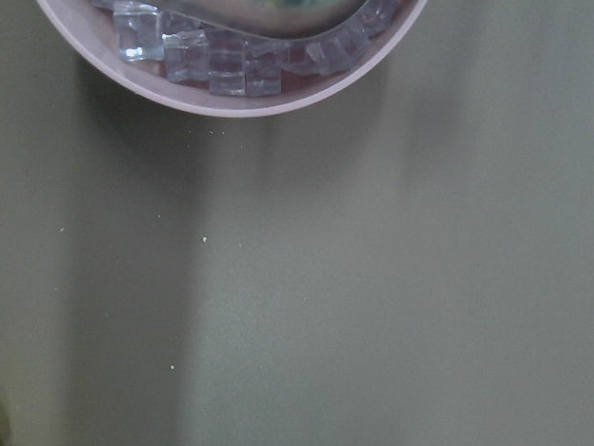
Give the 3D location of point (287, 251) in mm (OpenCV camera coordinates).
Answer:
(-6, 21, 315)

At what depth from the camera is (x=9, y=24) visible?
11.22 inches

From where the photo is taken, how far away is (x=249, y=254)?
0.315 meters

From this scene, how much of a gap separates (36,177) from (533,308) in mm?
369

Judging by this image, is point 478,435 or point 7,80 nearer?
point 7,80

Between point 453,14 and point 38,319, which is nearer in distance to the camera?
point 453,14

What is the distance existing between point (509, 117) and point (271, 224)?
18.2 centimetres

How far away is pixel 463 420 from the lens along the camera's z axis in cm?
34.0

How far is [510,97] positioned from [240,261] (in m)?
0.222

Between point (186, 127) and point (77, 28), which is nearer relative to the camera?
point (77, 28)

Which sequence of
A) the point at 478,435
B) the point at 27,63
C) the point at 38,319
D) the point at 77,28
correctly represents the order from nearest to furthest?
1. the point at 77,28
2. the point at 27,63
3. the point at 38,319
4. the point at 478,435

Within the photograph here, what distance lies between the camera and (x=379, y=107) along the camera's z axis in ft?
0.990

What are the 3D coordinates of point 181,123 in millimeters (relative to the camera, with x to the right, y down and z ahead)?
(-79, -68, 299)

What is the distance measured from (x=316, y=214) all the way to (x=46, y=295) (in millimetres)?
202

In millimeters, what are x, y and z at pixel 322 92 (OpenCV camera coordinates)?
(12, -61, 205)

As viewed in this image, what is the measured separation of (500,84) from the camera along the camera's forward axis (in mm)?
302

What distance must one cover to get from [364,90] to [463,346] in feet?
0.666

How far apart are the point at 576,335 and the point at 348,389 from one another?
178 millimetres

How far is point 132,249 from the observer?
311 mm

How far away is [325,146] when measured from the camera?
0.305m

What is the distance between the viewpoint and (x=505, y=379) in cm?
33.6

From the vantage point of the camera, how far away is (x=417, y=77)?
29.9 centimetres

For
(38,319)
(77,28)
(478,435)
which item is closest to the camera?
(77,28)
